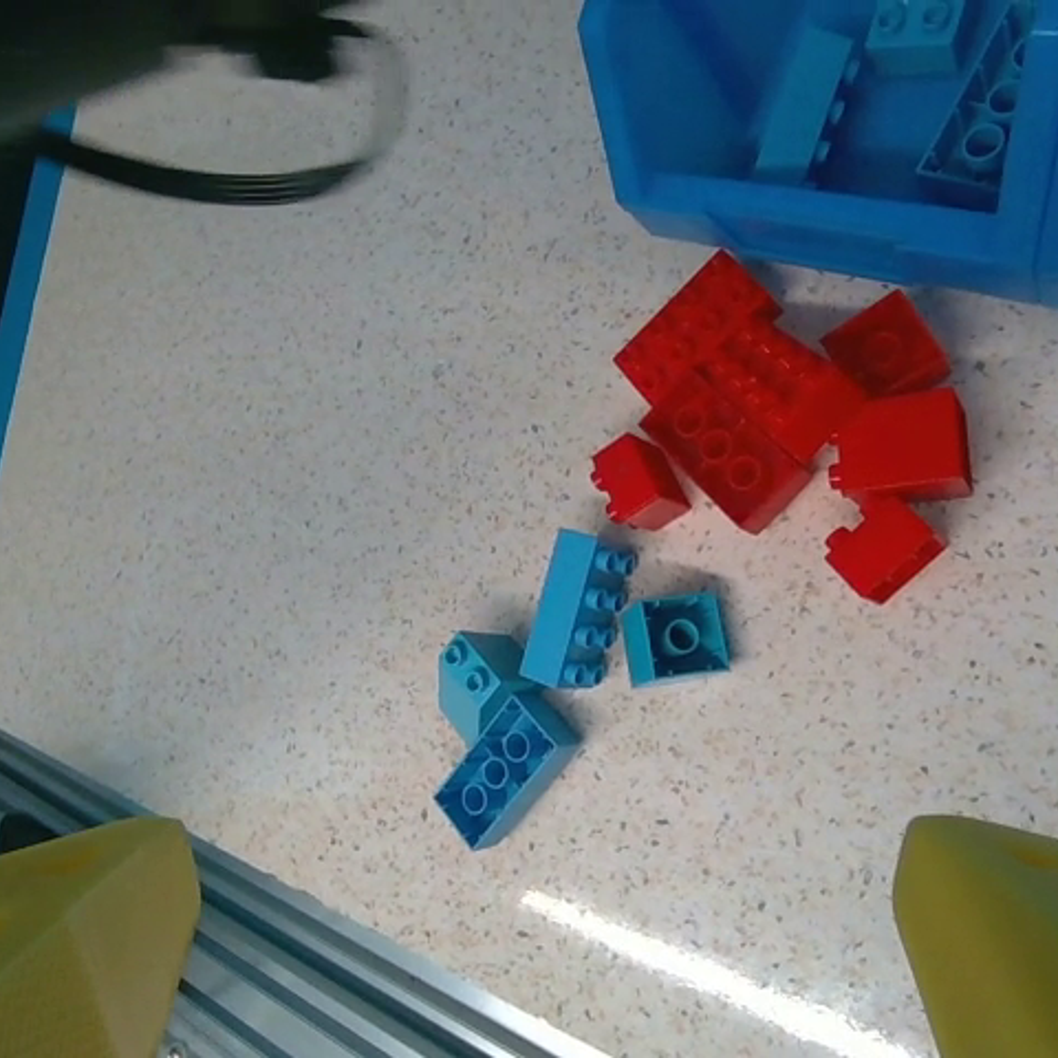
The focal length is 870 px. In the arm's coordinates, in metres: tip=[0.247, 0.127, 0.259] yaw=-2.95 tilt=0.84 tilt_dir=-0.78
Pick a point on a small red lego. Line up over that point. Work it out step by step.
Small red lego: pixel (876, 556)
Going straight down, the gripper lands at: (926, 757)
Gap right in the picture: about -0.005 m
Gap up in the picture: about 0.066 m
Picture right, in the arm's axes = (cos(yaw), sin(yaw)) = (cos(-2.95), sin(-2.95)) = (-0.982, -0.190)
Picture up, in the arm's axes = (-sin(yaw), cos(yaw)) = (0.190, -0.982)
Move = gap right * picture right + gap up * picture up = -0.005 * (-0.982, -0.190) + 0.066 * (0.190, -0.982) = (0.017, -0.064) m
Target = tip + move = (0.247, 0.127) + (0.017, -0.064) = (0.264, 0.063) m
Length of the move = sqrt(0.017^2 + (-0.064)^2) = 0.066 m
Lined up before moving (within 0.02 m)? 0.066 >= 0.02, so no
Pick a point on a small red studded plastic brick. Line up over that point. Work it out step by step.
Small red studded plastic brick: pixel (882, 347)
Going straight down, the gripper lands at: (926, 757)
Gap right in the picture: about 0.004 m
Gap up in the picture: about 0.142 m
Picture right, in the arm's axes = (cos(yaw), sin(yaw)) = (cos(-2.95), sin(-2.95)) = (-0.982, -0.190)
Picture up, in the arm's axes = (-sin(yaw), cos(yaw)) = (0.190, -0.982)
Move = gap right * picture right + gap up * picture up = 0.004 * (-0.982, -0.190) + 0.142 * (0.190, -0.982) = (0.023, -0.140) m
Target = tip + move = (0.247, 0.127) + (0.023, -0.140) = (0.270, -0.013) m
Length of the move = sqrt(0.023^2 + (-0.140)^2) = 0.142 m
Lined up before moving (within 0.02 m)? 0.142 >= 0.02, so no
